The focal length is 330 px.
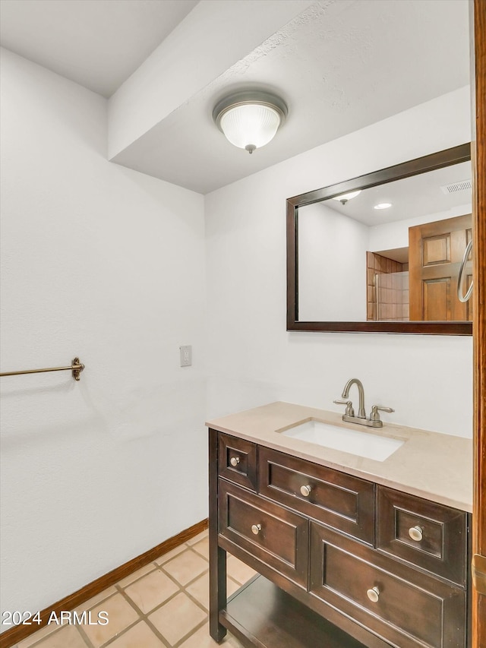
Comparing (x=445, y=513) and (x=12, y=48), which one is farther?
(x=12, y=48)

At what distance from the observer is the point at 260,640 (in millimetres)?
1312

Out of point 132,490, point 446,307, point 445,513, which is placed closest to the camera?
point 445,513

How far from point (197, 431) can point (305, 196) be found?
1.58 metres

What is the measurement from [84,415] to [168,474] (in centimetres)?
68

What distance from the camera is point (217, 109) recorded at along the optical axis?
1362mm

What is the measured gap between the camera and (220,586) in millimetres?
1439

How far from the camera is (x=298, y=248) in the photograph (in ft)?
5.69

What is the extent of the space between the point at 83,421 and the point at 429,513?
1521 millimetres

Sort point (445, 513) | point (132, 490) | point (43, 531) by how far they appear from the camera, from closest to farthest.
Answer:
point (445, 513)
point (43, 531)
point (132, 490)

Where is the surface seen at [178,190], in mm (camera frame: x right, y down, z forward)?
(-407, -849, 2119)

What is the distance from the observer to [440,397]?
4.26 feet

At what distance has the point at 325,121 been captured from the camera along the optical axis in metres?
1.45

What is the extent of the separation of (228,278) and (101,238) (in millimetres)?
765

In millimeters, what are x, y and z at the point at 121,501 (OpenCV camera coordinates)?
(-661, 969, 1820)

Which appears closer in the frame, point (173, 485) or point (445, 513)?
point (445, 513)

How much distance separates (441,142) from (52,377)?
194cm

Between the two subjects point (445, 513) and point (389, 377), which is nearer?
point (445, 513)

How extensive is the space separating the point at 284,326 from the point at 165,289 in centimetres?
77

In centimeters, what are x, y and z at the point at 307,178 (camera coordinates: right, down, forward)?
(33, -75, 171)

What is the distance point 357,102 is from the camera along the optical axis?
1330 millimetres

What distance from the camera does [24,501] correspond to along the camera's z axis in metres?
1.48

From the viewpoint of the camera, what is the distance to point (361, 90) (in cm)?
126
